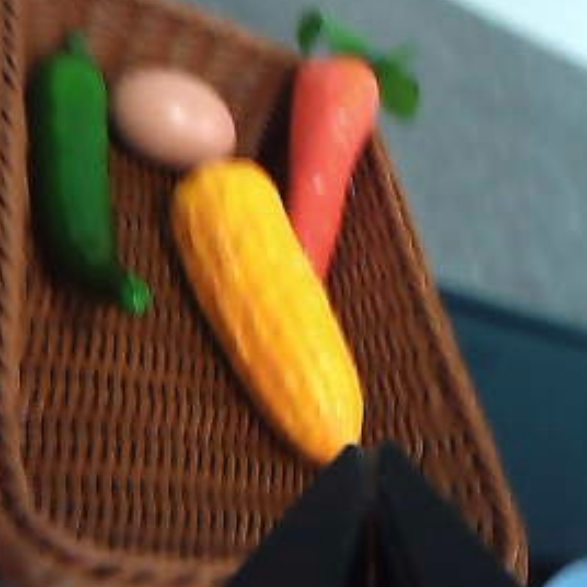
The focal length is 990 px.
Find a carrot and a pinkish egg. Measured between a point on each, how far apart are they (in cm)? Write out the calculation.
Carrot: pixel (329, 143), depth ≈ 45.8 cm
Pinkish egg: pixel (174, 112), depth ≈ 43.7 cm
Gap in the image plane ≈ 6.8 cm
Depth gap = 45.8 − 43.7 = 2.1 cm
Straight-line distance = √(gap in the image plane² + depth gap²) = √(6.8² + 2.1²) = 7.1 cm
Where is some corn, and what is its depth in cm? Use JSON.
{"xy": [270, 303], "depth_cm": 37.9}
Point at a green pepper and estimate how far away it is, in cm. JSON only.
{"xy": [75, 169], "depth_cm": 38.7}
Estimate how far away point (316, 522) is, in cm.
9.9
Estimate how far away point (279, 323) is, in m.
0.376
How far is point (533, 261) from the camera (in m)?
0.641
